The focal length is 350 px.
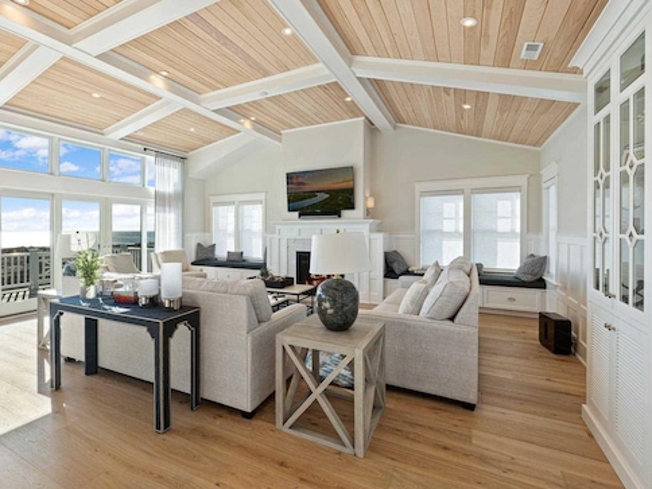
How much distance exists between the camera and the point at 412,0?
8.44 feet

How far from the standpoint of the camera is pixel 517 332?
15.7 ft

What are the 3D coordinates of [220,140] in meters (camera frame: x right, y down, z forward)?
(-2.33, -2.27, 7.42)

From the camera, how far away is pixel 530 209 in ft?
19.5

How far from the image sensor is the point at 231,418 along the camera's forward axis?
8.06ft

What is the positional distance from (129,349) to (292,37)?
330 cm

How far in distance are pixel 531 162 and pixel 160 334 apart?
19.5 ft

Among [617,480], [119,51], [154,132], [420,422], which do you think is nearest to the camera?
[617,480]

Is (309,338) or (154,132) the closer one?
(309,338)

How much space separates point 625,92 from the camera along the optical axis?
2.05 meters

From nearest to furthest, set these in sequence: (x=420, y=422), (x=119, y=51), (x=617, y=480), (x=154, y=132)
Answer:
(x=617, y=480) < (x=420, y=422) < (x=119, y=51) < (x=154, y=132)

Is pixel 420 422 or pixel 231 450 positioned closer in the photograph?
pixel 231 450

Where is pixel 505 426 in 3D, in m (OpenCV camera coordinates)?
(1.18, 1.21, 2.56)

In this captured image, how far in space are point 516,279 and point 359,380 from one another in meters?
4.32

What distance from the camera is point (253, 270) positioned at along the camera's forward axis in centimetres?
724

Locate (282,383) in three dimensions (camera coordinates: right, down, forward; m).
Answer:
(-0.30, 0.90, 2.33)

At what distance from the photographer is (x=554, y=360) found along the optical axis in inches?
151

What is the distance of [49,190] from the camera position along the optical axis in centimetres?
521

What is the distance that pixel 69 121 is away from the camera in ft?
17.6

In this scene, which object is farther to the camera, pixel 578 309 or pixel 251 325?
pixel 578 309

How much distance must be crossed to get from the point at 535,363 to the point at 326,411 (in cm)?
256

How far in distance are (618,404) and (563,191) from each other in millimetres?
3037

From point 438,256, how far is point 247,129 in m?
4.09
